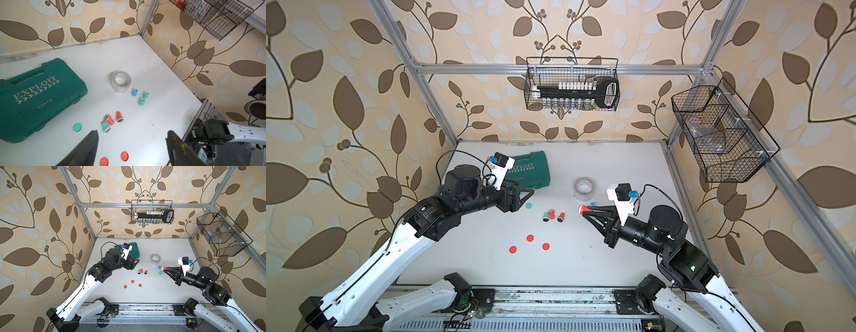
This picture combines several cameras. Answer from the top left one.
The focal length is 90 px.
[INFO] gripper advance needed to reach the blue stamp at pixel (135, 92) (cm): 33.2
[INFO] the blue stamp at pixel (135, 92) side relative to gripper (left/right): right
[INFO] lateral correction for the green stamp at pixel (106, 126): left
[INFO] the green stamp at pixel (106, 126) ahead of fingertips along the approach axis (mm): 182
